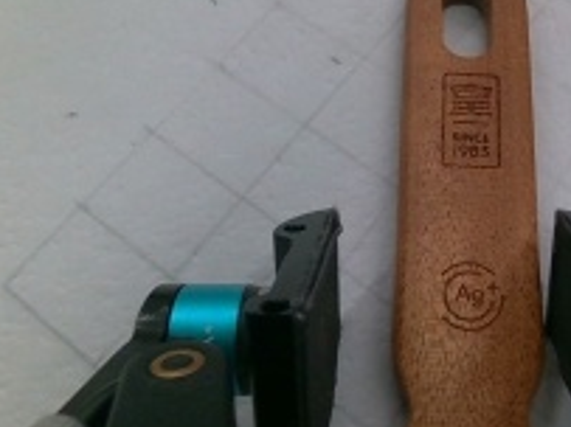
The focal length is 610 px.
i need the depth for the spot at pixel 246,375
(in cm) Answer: approx. 7.7 centimetres
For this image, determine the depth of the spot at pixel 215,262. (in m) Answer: approx. 0.118 metres
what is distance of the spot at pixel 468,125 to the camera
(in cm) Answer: approx. 11.2 centimetres
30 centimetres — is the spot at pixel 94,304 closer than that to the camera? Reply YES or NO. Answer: YES
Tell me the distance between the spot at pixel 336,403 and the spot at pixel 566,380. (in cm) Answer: approx. 4.0 centimetres
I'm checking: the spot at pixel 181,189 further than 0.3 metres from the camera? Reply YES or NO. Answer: NO
